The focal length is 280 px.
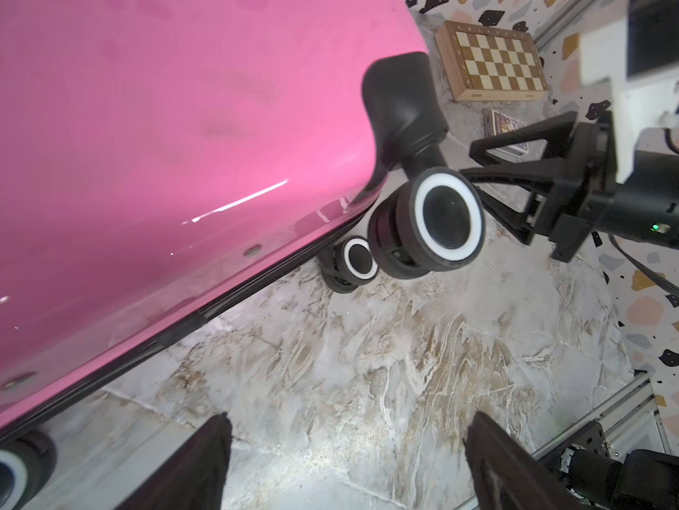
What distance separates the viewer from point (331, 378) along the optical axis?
1.090ft

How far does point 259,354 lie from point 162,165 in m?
0.243

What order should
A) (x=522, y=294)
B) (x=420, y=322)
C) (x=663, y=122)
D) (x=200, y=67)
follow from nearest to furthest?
(x=200, y=67), (x=663, y=122), (x=420, y=322), (x=522, y=294)

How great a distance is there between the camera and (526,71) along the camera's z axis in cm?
55.9

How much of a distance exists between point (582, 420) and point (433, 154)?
0.581 m

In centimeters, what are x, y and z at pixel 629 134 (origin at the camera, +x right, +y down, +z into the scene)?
(16.9, -6.6, 16.1)

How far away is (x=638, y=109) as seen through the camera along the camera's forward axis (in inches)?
5.93

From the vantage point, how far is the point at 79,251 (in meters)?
0.100

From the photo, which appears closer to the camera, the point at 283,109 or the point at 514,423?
the point at 283,109

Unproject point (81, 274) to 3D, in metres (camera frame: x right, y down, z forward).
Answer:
(-0.089, 0.006, 0.103)

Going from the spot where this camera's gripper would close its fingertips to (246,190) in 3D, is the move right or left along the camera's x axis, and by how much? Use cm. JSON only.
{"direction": "left", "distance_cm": 4.2}

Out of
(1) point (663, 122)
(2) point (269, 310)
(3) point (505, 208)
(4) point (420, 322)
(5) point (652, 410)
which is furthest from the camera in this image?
(5) point (652, 410)

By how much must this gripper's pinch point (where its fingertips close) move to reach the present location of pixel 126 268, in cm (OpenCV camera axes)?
(-8.4, -4.8, 1.7)

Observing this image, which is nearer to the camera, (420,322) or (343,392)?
(343,392)

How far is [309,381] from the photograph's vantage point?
32.3 centimetres

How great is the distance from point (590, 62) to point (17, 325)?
10.61 inches

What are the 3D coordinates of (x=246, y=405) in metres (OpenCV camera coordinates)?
(-0.095, 0.146, 0.296)

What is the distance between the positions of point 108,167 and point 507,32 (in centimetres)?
71.9

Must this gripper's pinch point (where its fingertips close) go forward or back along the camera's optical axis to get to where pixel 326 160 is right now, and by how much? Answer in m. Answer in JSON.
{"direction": "forward", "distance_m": 0.041}

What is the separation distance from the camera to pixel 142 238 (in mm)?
109

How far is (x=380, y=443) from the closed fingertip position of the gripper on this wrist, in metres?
0.297

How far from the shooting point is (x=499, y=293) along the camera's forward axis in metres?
0.457

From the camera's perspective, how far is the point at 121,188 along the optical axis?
4.05 inches

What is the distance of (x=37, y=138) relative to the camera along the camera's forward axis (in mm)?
95

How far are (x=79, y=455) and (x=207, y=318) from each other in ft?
0.536

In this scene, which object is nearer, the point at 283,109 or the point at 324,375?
the point at 283,109

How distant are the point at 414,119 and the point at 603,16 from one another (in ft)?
0.348
